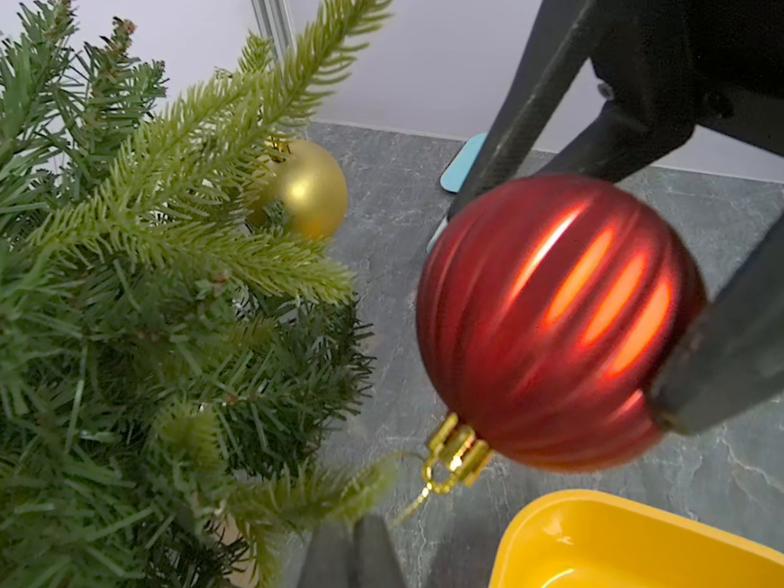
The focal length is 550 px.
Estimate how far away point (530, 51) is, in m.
0.122
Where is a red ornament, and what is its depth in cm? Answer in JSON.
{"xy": [560, 291], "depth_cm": 9.2}
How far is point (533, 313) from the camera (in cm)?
9.3
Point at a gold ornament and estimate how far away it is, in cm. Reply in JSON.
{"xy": [307, 182], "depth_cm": 28.0}
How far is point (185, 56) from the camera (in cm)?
67.6
